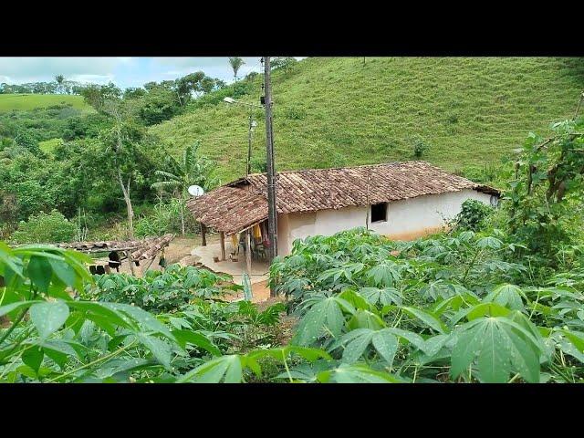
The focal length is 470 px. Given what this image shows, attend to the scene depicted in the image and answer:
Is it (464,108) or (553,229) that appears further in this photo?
(464,108)

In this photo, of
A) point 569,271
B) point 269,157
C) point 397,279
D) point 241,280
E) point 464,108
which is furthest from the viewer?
point 464,108

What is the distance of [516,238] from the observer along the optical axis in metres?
4.55

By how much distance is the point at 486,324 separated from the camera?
30.7 inches

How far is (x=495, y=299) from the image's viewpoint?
1298mm

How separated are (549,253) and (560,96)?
23.3 meters

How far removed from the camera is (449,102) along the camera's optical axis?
25.5 meters

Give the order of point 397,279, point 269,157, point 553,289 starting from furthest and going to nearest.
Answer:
point 269,157
point 397,279
point 553,289

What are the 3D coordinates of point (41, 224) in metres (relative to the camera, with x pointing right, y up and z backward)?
(-7.45, -0.18, -14.01)

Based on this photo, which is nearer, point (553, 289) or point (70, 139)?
point (553, 289)

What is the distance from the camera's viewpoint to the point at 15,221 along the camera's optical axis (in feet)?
54.6

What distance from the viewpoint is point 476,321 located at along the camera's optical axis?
79 cm

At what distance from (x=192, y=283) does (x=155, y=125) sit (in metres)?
26.8

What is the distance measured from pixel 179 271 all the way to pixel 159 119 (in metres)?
27.4

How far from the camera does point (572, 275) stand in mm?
2646

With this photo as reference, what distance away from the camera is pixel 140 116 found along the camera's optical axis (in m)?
29.4

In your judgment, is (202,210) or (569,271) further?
(202,210)

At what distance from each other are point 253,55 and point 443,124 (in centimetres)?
2499

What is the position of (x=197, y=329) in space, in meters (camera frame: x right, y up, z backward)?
(-0.47, -0.55, -2.34)

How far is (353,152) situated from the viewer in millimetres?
22469

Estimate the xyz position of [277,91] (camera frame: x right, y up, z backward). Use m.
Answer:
(-0.91, 8.15, -30.14)

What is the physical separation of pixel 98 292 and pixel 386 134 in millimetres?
21047

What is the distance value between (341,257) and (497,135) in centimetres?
2148
